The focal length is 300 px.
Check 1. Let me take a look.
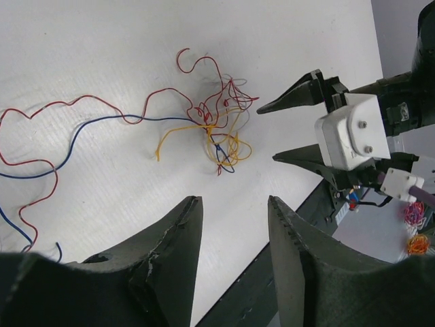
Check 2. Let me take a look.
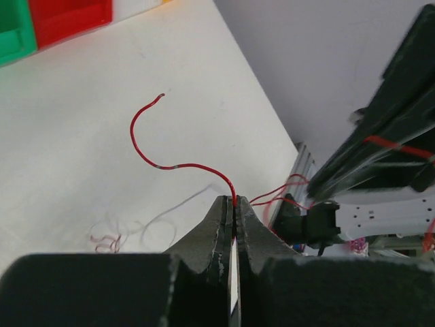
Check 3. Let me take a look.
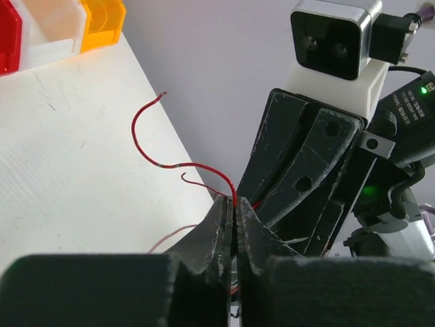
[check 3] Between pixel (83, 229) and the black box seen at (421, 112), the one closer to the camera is the black box seen at (421, 112).
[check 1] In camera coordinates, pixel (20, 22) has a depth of 25.8 cm.
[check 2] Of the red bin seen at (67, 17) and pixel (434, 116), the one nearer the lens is pixel (434, 116).
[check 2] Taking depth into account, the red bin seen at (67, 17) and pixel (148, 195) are 23.6 cm apart.
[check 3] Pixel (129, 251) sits 48.7 cm from the camera.
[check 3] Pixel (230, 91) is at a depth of 71.3 cm.
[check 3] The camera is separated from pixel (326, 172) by 15.8 cm.
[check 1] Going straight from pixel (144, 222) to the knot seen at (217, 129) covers 15.0 cm.
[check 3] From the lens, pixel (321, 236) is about 18.1 cm away.
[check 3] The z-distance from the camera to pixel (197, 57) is 68.9 cm.
